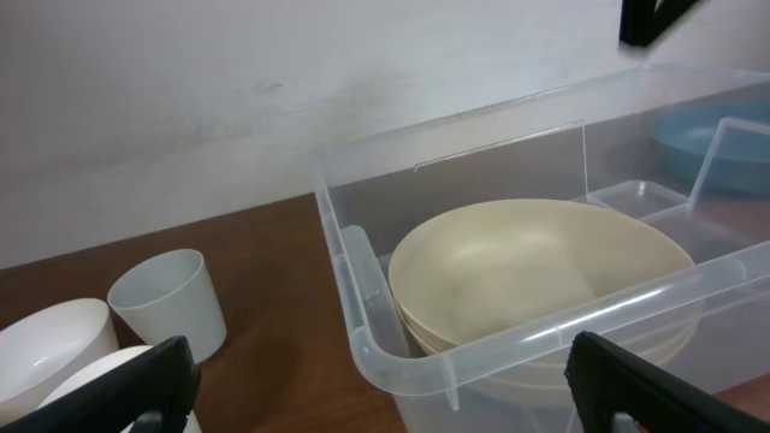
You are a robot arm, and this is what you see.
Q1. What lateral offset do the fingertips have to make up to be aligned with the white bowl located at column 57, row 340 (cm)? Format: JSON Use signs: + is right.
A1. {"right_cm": -31}

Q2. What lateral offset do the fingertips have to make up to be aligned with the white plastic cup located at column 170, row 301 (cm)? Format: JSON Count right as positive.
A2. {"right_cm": -17}

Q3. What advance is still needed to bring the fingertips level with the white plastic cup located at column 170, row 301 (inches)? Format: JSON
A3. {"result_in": 7}

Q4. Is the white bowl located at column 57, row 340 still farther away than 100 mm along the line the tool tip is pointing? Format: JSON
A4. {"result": true}

